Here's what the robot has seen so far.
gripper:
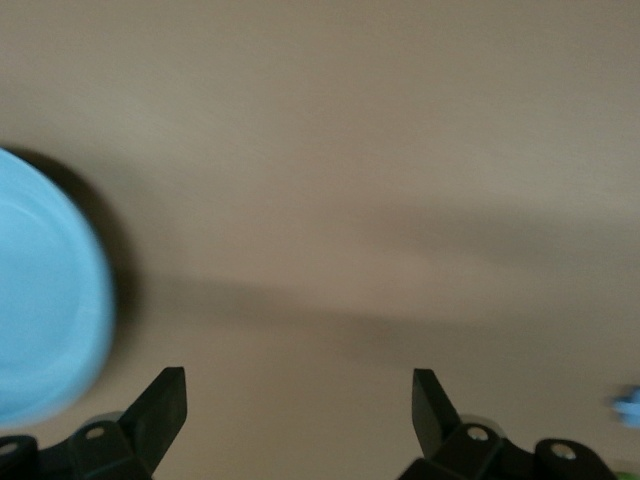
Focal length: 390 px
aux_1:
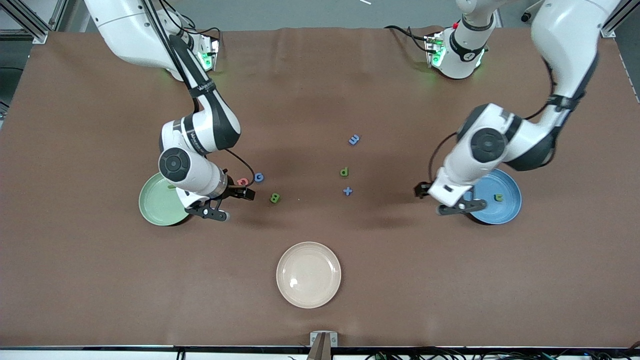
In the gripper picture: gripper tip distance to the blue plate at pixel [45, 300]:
22.0 cm
